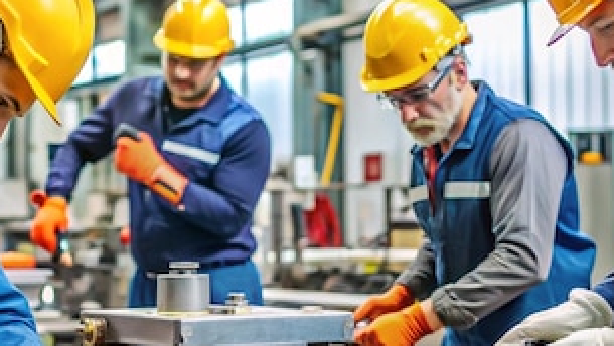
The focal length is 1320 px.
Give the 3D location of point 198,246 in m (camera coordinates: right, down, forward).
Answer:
(-0.26, 0.18, 3.18)

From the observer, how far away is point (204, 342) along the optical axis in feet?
4.91

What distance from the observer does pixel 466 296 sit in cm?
241

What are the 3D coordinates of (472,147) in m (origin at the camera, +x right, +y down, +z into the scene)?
(0.32, -0.05, 2.58)

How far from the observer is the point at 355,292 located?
5.31 m

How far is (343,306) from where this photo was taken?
417 centimetres

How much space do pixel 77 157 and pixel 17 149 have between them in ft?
23.1

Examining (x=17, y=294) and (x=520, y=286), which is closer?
(x=17, y=294)

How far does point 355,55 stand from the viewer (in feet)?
24.0

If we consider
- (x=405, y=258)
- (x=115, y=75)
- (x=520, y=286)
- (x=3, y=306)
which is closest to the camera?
(x=3, y=306)

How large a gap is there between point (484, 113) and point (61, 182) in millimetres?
1368

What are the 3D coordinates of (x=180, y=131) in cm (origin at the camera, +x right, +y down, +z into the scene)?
(-31, -10, 327)

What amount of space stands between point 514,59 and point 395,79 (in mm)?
4001

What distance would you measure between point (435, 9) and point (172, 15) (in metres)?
0.86

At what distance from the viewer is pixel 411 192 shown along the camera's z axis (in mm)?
2751

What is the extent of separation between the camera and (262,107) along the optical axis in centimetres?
850

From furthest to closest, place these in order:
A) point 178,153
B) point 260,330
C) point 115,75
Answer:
point 115,75 → point 178,153 → point 260,330

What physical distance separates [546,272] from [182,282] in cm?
101

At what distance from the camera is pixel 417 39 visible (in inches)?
104

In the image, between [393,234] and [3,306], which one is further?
[393,234]

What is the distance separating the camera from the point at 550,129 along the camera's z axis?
2.58 meters

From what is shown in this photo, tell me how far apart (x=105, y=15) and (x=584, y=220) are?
6541 millimetres

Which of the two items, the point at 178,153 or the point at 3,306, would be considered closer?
the point at 3,306
